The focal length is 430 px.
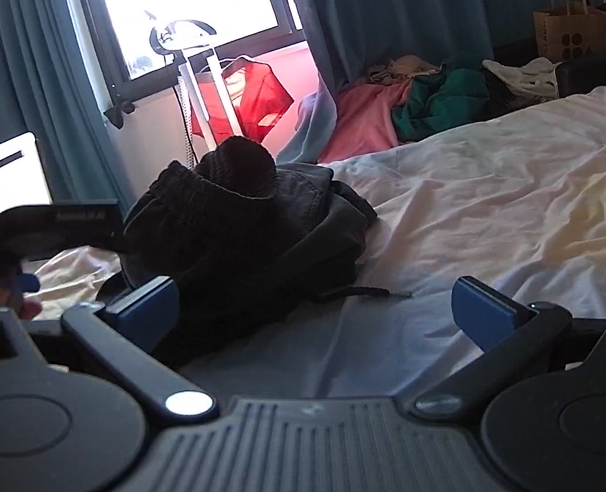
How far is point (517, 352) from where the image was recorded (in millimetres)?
72

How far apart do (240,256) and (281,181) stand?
0.144m

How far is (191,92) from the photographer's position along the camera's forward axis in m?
1.212

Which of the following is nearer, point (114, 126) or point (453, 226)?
point (453, 226)

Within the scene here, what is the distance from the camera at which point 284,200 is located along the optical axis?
0.472 metres

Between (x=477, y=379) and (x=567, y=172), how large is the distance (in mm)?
584

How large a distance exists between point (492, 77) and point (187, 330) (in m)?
1.260

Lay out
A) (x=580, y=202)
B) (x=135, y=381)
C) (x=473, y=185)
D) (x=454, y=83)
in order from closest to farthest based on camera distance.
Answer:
(x=135, y=381) < (x=580, y=202) < (x=473, y=185) < (x=454, y=83)

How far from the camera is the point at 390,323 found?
15.40 inches

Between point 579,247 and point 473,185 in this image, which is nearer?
point 579,247

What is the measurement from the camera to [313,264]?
0.423 meters

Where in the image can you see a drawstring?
(366, 293)

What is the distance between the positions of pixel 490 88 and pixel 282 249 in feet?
3.649

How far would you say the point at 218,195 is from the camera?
1.345 feet

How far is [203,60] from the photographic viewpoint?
52.28 inches

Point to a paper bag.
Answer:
(571, 27)

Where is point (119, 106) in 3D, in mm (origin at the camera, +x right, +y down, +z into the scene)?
(-853, -618, 1776)

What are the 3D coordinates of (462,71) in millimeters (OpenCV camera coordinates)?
(491, -521, 1166)

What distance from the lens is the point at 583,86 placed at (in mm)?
969
